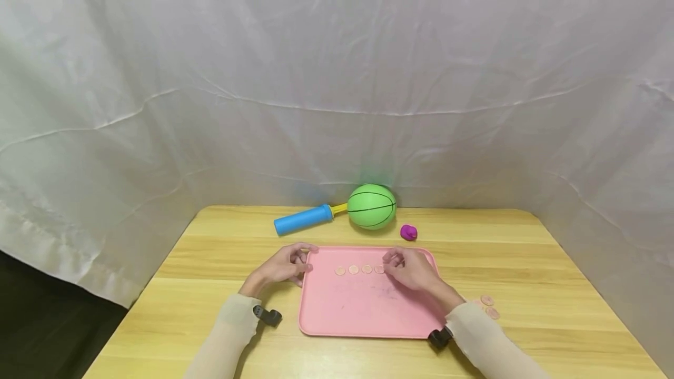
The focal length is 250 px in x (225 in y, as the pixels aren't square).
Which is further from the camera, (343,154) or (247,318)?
(343,154)

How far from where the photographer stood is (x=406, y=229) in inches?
26.67

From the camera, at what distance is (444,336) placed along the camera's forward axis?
1.441 ft

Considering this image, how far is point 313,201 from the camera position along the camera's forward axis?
2.536 ft

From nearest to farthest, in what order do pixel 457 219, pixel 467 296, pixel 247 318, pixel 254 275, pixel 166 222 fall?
pixel 247 318 → pixel 254 275 → pixel 467 296 → pixel 166 222 → pixel 457 219

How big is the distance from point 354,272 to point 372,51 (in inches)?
20.16

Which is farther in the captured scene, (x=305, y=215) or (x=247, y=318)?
(x=305, y=215)

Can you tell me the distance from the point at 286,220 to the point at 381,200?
26.6 cm

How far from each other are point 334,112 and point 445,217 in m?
0.48

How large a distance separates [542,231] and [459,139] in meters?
0.42

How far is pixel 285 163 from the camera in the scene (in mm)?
659

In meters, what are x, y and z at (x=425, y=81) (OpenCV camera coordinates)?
(0.164, -0.218, 0.459)

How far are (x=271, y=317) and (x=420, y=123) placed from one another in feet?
1.76

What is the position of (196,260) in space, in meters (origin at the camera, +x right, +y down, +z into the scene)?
(-0.360, 0.201, 0.645)

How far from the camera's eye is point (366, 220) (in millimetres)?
665

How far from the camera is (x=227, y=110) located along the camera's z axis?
21.46 inches

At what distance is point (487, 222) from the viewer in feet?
2.39

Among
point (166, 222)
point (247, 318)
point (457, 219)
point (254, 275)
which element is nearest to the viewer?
point (247, 318)

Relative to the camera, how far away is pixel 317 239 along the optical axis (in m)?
0.69

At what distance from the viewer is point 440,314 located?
1.692 ft

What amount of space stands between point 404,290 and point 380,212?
0.21 meters

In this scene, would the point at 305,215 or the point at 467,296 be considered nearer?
the point at 467,296

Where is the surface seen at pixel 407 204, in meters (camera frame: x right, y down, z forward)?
(0.220, 0.050, 0.774)
